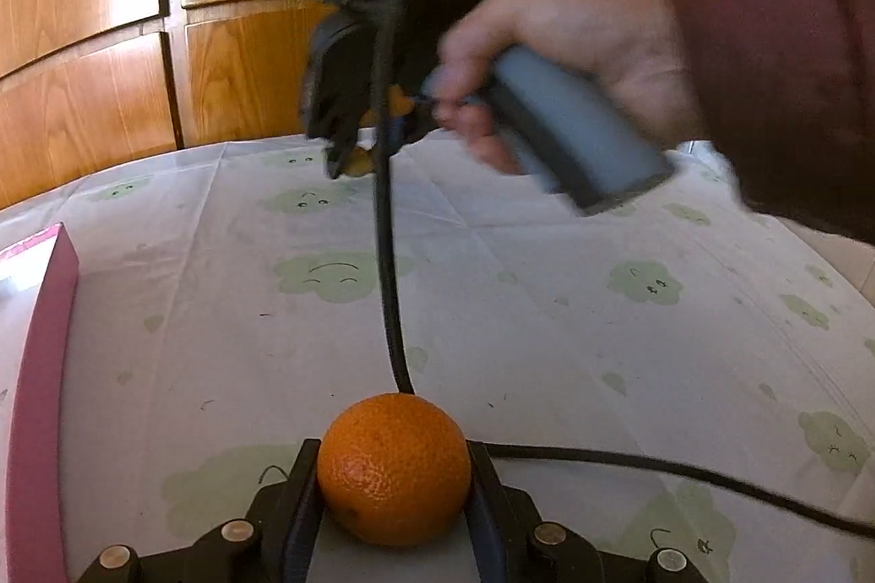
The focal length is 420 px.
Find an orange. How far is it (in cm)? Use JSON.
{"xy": [393, 465], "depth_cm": 8.9}
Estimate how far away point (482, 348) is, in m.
0.164
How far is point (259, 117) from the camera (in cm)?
39.4
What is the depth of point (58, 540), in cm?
8.2
